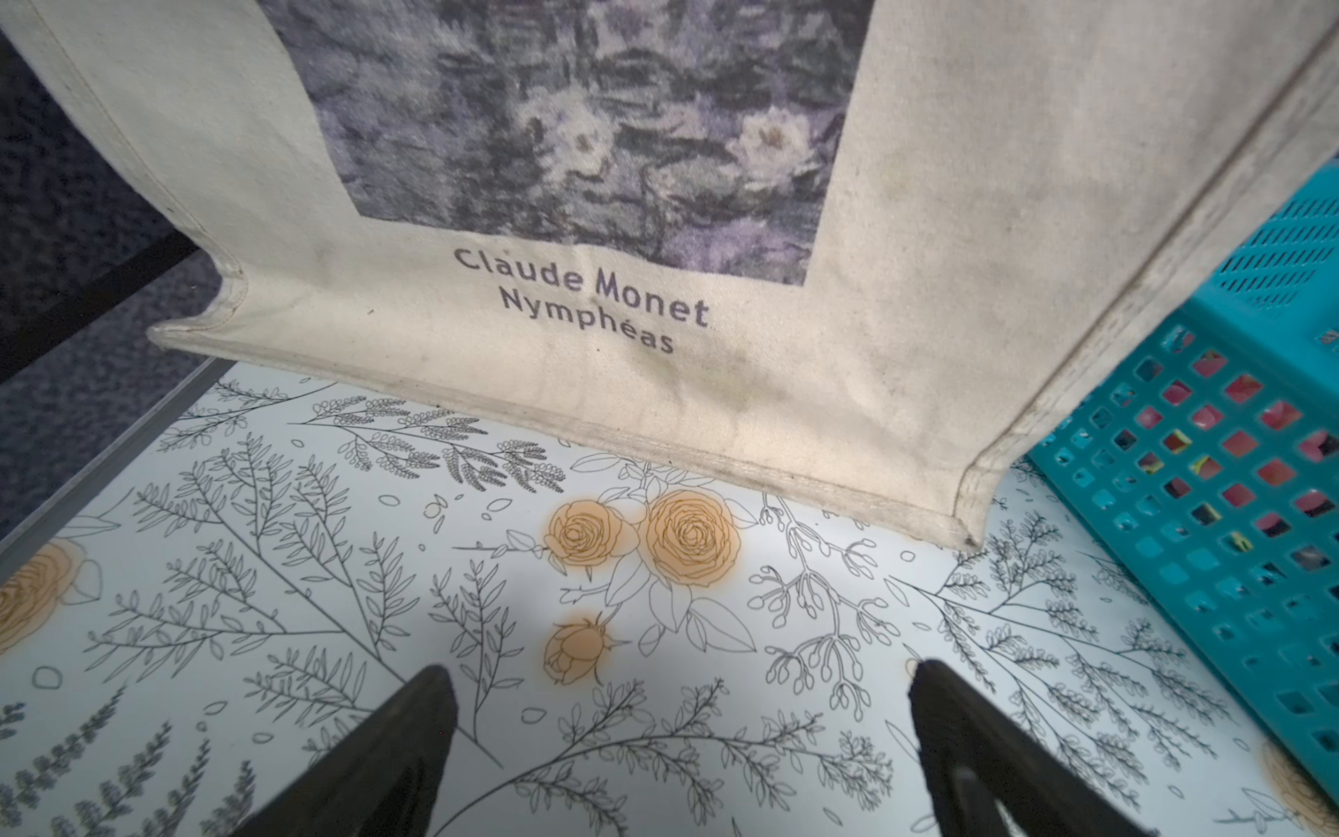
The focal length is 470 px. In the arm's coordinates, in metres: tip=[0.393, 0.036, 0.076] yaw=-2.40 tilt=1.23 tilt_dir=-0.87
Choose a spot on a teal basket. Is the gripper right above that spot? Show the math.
Teal basket: at (1192, 460)
Going straight down, the gripper lands at: (650, 750)
Gap right in the picture ≈ 0.191 m
Gap up in the picture ≈ 0.078 m
Picture right, in the arm's axes = (cos(yaw), sin(yaw)) = (cos(-2.40), sin(-2.40)) = (-0.737, -0.675)
Picture up, in the arm's axes = (-sin(yaw), cos(yaw)) = (0.675, -0.737)
Move = gap right × picture right + gap up × picture up = 0.191 × (-0.737, -0.675) + 0.078 × (0.675, -0.737) = (-0.088, -0.186) m
Target = tip + move = (0.393, 0.036) + (-0.088, -0.186) = (0.305, -0.150) m
Length of the move = √((-0.088)² + (-0.186)²) = 0.206 m
Lined up (within 0.02 m)? 0.206 ≥ 0.02, so no
